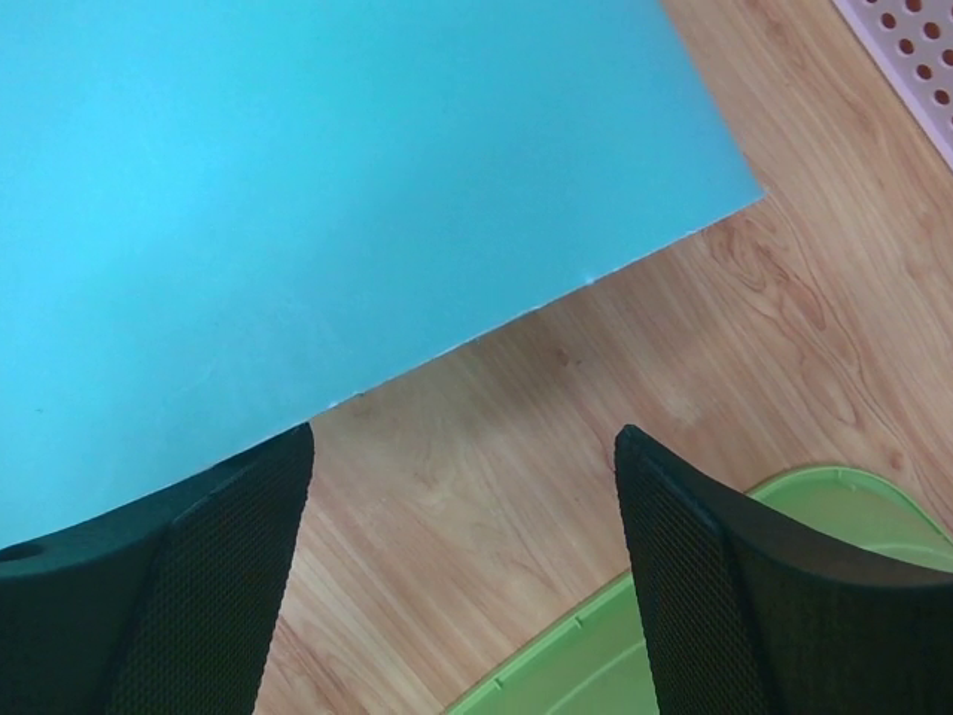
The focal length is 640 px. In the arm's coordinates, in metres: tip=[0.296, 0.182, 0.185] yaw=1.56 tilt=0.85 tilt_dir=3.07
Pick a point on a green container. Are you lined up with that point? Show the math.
Green container: at (578, 671)
Spot straight below the gripper: (455, 386)
Error right in the picture ~ 0.057 m
Error up in the picture ~ -0.131 m
Picture right, in the arm's axes = (cos(yaw), sin(yaw)) = (cos(1.56), sin(1.56)) = (0.011, 1.000)
Picture up, in the arm's axes = (-sin(yaw), cos(yaw)) = (-1.000, 0.011)
Move = error right * picture right + error up * picture up = 0.057 * (0.011, 1.000) + (-0.131) * (-1.000, 0.011) = (0.132, 0.056) m
Target = tip + move = (0.296, 0.182) + (0.132, 0.056) = (0.428, 0.238) m
Distance to move = sqrt(0.132**2 + 0.056**2) = 0.143 m
Lined up (within 0.02 m)? 0.143 >= 0.02, so no
